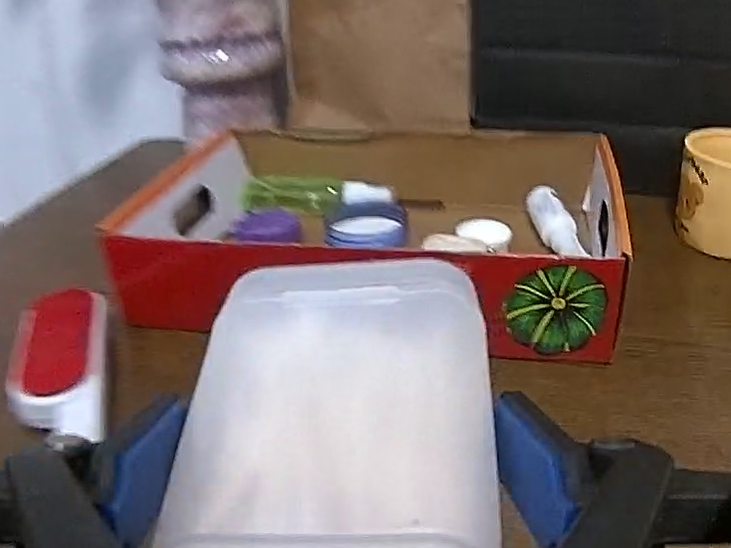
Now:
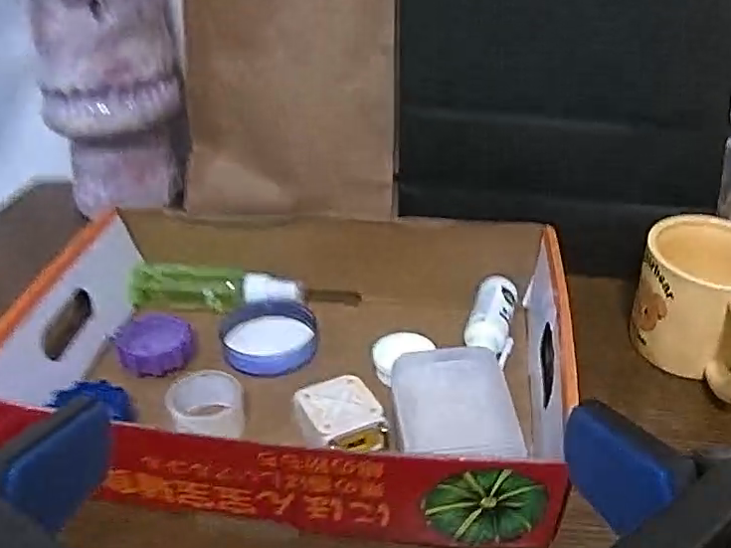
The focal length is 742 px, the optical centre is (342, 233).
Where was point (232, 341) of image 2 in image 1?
[335, 226]
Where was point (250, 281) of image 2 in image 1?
[348, 188]
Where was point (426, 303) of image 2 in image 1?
[500, 203]
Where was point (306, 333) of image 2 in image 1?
[397, 225]
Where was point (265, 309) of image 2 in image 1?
[361, 210]
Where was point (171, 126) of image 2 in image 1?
[273, 80]
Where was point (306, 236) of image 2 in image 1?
[396, 151]
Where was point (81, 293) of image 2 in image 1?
[203, 190]
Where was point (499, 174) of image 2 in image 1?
[559, 104]
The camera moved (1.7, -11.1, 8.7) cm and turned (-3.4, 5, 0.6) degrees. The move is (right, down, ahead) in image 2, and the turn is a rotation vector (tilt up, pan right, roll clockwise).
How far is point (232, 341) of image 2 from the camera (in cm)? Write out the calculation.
Match in image 1: (335, 226)
Lens distortion: small
Corrected for the turn = (335, 226) rotated by (3.4, -5, -0.6) degrees = (270, 182)
Parallax in y = 182 - 341 = -159 px
Pixels from centre = 182 - 233 = -51 px
Depth = (focal length * move down - pixels from centre * move ahead) / parallax = (742 * (-11.1) - (-51) * 8.7) / (-159) = (-8236.2 - (-443.7)) / (-159) = -7792.5 / (-159) = 49.0 cm
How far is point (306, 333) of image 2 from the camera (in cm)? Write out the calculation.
Match in image 1: (397, 225)
Lens distortion: small
Corrected for the turn = (397, 225) rotated by (3.4, -5, -0.6) degrees = (332, 181)
Parallax in y = 181 - 333 = -152 px
Pixels from centre = 181 - 233 = -52 px
Depth = (focal length * move down - pixels from centre * move ahead) / parallax = (742 * (-11.1) - (-52) * 8.7) / (-152) = (-8236.2 - (-452.4)) / (-152) = -7783.8 / (-152) = 51.2 cm
